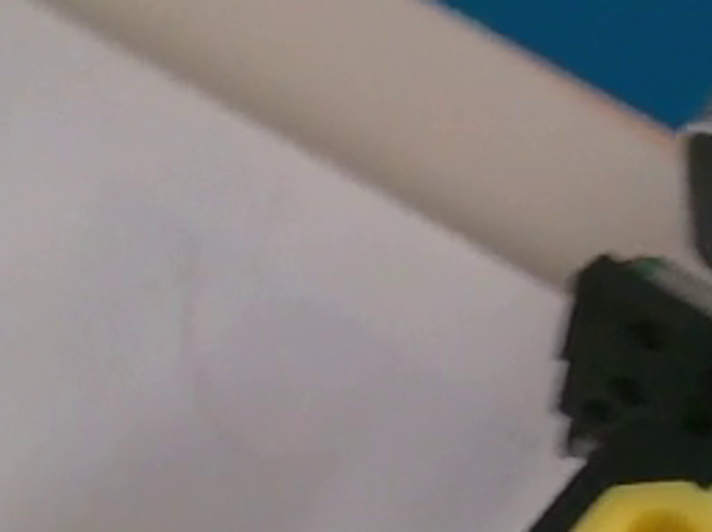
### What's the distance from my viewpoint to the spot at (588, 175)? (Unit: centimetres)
75.5 centimetres

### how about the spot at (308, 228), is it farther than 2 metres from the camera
nope

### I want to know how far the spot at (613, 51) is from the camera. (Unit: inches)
28.4 inches

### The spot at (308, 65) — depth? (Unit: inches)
31.3 inches

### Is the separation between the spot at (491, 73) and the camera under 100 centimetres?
yep

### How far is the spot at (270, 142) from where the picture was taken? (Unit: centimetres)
77.9 centimetres

